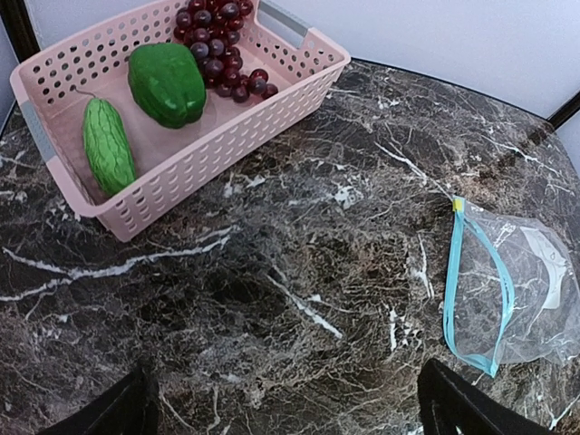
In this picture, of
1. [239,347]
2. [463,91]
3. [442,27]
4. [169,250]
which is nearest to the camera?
[239,347]

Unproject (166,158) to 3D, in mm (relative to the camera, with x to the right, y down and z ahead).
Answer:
(-114, -59, 287)

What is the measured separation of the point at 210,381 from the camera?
0.716ft

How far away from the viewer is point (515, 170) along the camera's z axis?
0.428 m

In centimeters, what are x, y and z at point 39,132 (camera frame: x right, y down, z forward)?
(-18.6, -6.6, 18.2)

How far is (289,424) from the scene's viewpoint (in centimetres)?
21.5

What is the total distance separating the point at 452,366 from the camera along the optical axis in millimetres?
263

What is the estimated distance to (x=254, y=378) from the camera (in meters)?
0.227

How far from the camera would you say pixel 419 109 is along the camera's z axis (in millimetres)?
418

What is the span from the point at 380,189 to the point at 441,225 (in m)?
0.089

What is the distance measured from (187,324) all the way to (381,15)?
1.594ft

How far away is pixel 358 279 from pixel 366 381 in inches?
3.75

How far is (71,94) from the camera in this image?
0.278m

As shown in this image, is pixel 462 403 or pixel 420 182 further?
pixel 420 182

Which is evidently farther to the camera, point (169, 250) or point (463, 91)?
point (463, 91)

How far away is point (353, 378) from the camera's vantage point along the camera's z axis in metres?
0.242

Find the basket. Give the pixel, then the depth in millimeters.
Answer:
(208,149), 227 millimeters

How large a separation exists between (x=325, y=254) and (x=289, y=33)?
28.1cm
